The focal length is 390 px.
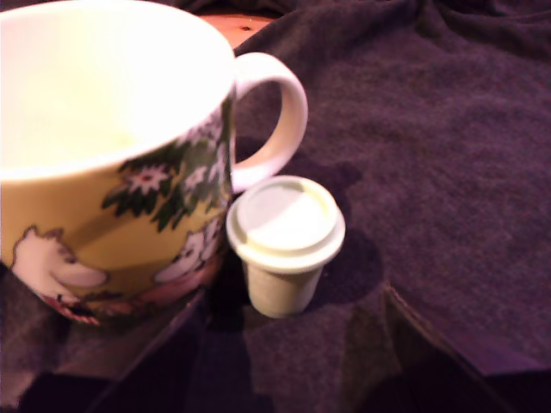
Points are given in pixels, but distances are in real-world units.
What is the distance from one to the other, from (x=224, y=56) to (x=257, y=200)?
4.3 centimetres

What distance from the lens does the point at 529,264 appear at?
157mm

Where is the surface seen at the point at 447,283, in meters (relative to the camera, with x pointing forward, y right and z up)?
(0.149, 0.064, -0.028)

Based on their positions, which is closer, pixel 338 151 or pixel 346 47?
pixel 338 151

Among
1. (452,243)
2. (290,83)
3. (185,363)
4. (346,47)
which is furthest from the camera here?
(346,47)

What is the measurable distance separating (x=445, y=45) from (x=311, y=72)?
0.116 m

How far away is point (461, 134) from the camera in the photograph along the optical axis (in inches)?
8.47

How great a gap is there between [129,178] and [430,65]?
0.814 ft

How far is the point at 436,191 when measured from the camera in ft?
0.602

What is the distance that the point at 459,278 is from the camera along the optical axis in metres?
0.151

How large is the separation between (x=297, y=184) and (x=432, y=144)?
11.3cm

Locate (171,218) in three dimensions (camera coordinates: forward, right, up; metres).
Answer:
(0.096, -0.026, -0.002)

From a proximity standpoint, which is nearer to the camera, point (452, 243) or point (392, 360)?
point (392, 360)

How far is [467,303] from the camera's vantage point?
0.143 meters

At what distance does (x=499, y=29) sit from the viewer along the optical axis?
0.293 metres

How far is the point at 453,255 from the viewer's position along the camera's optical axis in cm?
15.9

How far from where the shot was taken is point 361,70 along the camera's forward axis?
0.851 feet

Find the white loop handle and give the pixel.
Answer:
(275, 117)
